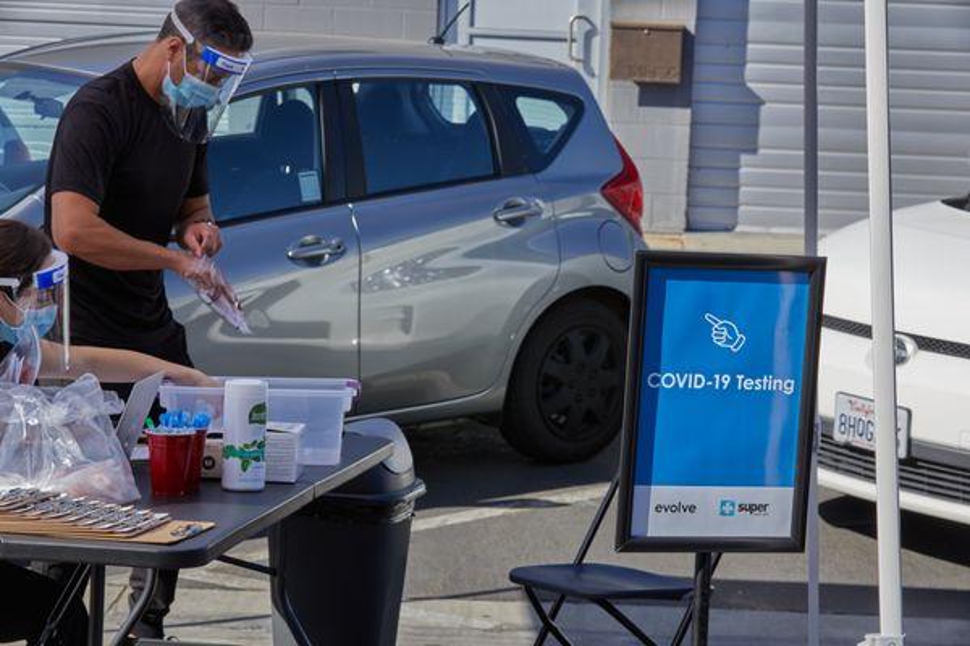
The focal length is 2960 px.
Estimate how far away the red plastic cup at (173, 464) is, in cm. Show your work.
Edge pixels: (170, 430), (170, 499)
Physical size ≈ 13.0 cm
Size in pixels = 499 − 430 = 69 px
Depth = focal length × physical size ÷ size in pixels = 2960 × 13.0 ÷ 69 = 557.7 cm
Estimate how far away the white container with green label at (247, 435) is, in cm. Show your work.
Edge pixels: (246, 378), (243, 492)
Physical size ≈ 21.5 cm
Size in pixels = √((246 − 243)² + (492 − 378)²) = 114 px
Depth = focal length × physical size ÷ size in pixels = 2960 × 21.5 ÷ 114 = 558.2 cm
